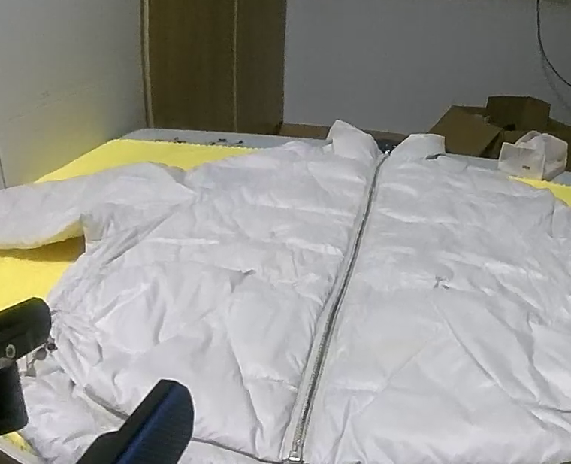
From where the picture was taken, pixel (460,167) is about 65.1 cm away.
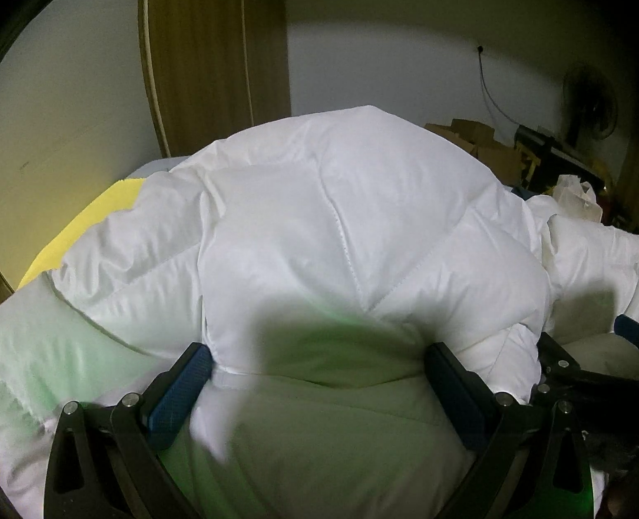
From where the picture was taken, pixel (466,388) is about 7.1 cm away.
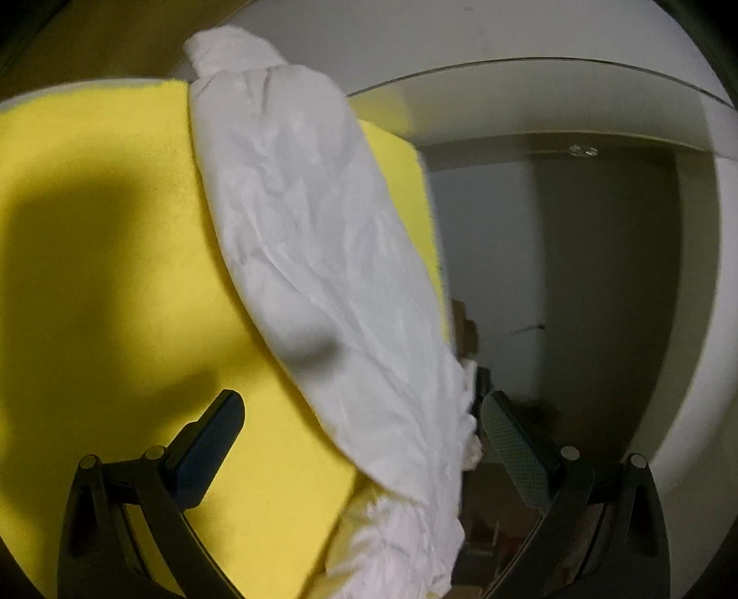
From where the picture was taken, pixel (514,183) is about 151.7 cm away.
